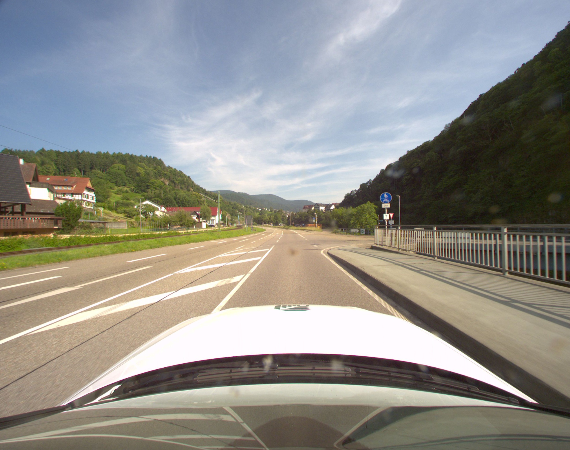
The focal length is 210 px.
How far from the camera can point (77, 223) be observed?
33486mm

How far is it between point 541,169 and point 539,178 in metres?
7.30

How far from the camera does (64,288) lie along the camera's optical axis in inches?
219

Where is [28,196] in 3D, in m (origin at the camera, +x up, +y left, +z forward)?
(2.79, 26.76, 21.94)

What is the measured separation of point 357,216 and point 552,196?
60595 millimetres

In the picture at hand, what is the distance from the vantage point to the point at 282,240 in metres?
23.0

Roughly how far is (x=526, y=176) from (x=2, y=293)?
106m

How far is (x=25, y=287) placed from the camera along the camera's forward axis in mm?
5736

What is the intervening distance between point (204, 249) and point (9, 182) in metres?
24.0

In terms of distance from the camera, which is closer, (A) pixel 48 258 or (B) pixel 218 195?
(A) pixel 48 258

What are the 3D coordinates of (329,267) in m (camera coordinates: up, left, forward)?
(-1.55, -1.45, 7.67)

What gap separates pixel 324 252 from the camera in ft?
38.0

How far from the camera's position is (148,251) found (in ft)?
46.4

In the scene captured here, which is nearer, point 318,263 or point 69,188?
point 318,263

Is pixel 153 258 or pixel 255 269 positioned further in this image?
pixel 153 258

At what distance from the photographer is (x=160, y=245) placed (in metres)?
16.7

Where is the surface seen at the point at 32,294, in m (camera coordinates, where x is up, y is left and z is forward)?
(-1.68, 6.18, 5.14)

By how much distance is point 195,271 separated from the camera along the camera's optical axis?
24.5 ft

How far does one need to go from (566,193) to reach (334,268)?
88.6 m

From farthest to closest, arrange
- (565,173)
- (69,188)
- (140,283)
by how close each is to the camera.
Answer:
(69,188) > (565,173) > (140,283)

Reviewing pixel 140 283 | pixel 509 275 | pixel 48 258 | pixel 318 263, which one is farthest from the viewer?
pixel 48 258

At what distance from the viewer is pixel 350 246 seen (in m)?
15.4

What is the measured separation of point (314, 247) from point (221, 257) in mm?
6391
